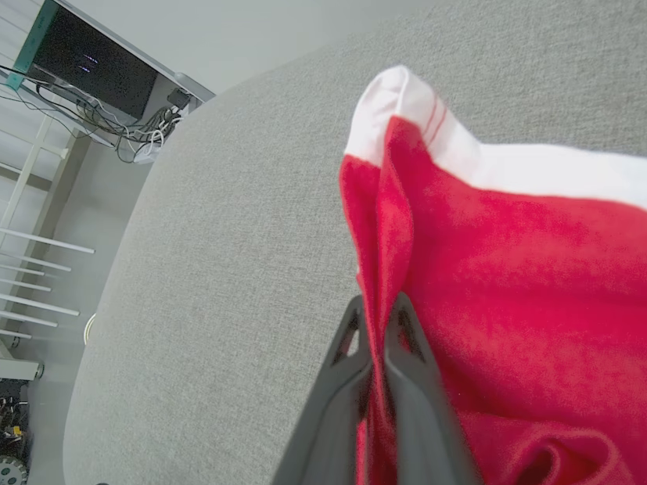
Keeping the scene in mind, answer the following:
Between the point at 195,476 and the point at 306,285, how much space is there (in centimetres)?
13.4

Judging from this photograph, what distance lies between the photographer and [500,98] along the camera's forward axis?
0.18 m

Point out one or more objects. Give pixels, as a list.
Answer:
- garment (614, 309)
- monitor (86, 59)

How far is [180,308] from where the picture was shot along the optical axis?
0.33 metres

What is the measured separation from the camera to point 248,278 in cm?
27.0

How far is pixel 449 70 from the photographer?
0.21 m

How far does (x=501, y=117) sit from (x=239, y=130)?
0.936 ft

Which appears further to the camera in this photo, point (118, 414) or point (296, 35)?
point (296, 35)

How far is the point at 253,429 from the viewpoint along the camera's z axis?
207 millimetres

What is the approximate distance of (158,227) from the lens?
45.0cm

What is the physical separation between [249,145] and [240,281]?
0.15 meters

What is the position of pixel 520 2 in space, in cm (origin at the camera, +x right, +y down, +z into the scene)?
(10.6, -12.9, 20.2)

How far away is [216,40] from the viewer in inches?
34.39

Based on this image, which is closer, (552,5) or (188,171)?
(552,5)

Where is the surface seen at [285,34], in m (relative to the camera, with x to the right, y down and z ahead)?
(-0.070, -0.403, 0.787)

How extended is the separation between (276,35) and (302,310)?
0.74 meters

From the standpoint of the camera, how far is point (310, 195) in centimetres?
25.8
